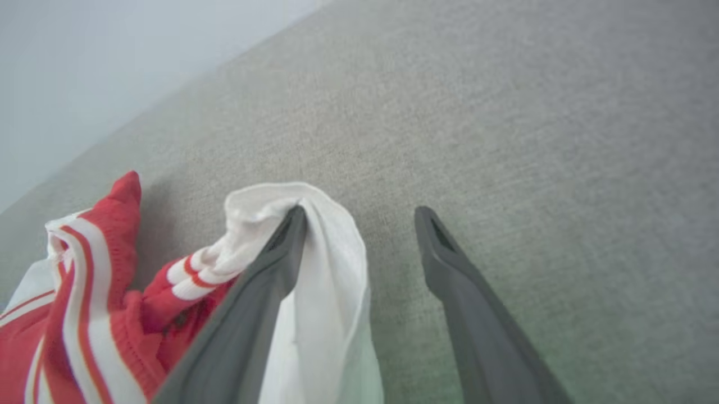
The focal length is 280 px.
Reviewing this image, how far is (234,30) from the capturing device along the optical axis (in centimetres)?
42.7

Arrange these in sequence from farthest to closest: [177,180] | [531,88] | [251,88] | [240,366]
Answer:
[251,88] → [177,180] → [531,88] → [240,366]

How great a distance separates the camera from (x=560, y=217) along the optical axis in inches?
4.30

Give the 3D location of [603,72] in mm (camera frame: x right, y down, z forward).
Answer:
(122, -63, 130)

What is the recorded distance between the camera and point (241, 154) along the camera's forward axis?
19.6 centimetres

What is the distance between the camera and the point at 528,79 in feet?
0.465

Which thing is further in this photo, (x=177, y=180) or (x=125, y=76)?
(x=125, y=76)

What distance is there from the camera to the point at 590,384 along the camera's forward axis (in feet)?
0.280

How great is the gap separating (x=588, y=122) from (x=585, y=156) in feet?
0.063

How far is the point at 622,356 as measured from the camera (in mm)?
85

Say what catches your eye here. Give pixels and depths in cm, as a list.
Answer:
- bunched white sleeve [331,270]: 10.8 cm

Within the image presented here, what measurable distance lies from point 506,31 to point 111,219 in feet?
0.860

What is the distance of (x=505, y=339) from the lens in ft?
0.199

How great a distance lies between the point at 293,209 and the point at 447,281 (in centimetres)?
6.0

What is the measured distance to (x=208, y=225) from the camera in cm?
17.4

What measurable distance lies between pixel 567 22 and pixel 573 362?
17.6 centimetres

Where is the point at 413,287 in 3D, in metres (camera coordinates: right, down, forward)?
(0.024, 0.038, 0.117)
